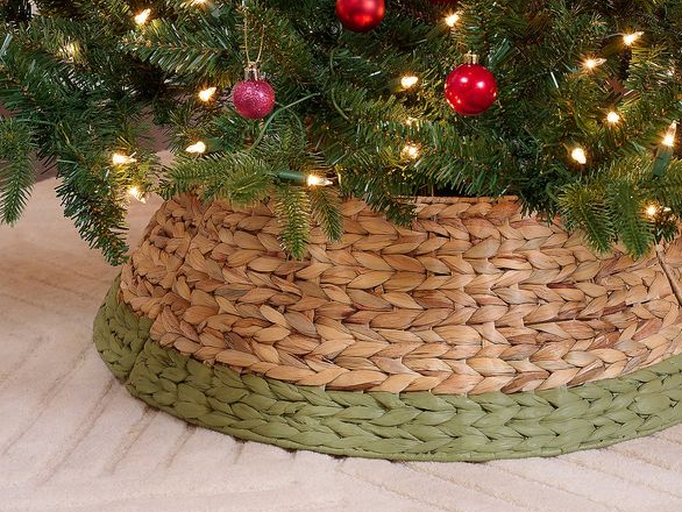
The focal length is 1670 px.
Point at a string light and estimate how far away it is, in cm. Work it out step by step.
Pixel: (665, 150)
Edge pixels: (656, 176), (675, 122)
Span in pixels = √((675 − 656)² + (176 − 122)²) = 57 px
Real span ≈ 5.4 cm
Distance = focal length × real span ÷ span in pixels = 1670 × 5.4 ÷ 57 = 158.2 cm
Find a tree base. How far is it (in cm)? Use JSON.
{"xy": [430, 410], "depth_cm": 176.7}
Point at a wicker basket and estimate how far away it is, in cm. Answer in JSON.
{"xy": [421, 331], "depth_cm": 176.7}
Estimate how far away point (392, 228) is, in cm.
176.0
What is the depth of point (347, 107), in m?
1.675
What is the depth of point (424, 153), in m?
1.644
